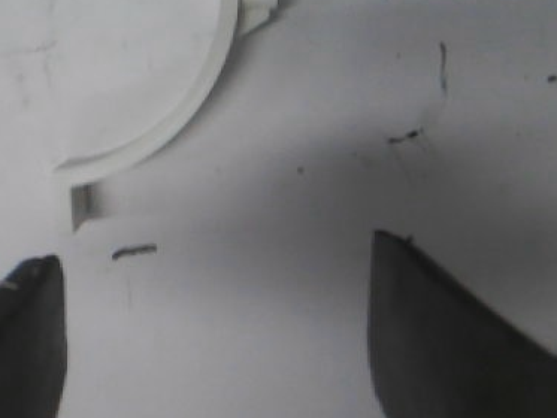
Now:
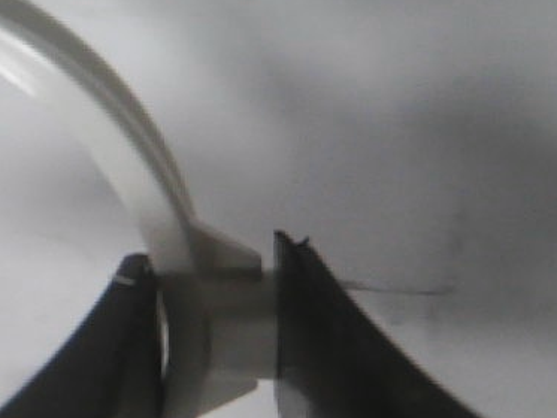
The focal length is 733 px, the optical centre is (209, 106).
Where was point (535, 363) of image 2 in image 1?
[123, 97]
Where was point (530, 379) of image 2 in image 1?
[123, 111]
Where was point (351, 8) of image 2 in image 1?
out of view
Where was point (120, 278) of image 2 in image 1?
on the gripper
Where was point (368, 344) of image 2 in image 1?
on the gripper
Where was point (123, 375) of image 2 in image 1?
on the gripper
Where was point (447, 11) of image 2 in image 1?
out of view
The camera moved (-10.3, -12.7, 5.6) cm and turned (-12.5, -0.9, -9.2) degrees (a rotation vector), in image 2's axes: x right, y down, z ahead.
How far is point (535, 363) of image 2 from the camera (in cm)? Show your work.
Same point in image 1: (123, 97)
Lens distortion: small
With the camera's turn undone = (123, 97) rotated by (12.5, 0.9, 9.2) degrees = (148, -78)
Shift in y = -78 - 363 = -441 px
Pixels from centre = -78 - 106 = -184 px
Depth = (focal length * move down - pixels from centre * move ahead) / shift = (733 * (-12.7) - (-184) * 5.6) / (-441) = (-9309.1 - (-1030.4)) / (-441) = -8278.7 / (-441) = 18.8 cm
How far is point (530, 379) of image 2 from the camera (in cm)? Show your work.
Same point in image 1: (123, 111)
Lens distortion: small
With the camera's turn undone = (123, 111) rotated by (12.5, 0.9, 9.2) degrees = (146, -64)
Shift in y = -64 - 379 = -443 px
Pixels from centre = -64 - 106 = -170 px
Depth = (focal length * move down - pixels from centre * move ahead) / shift = (733 * (-12.7) - (-170) * 5.6) / (-443) = (-9309.1 - (-952)) / (-443) = -8357.1 / (-443) = 18.9 cm
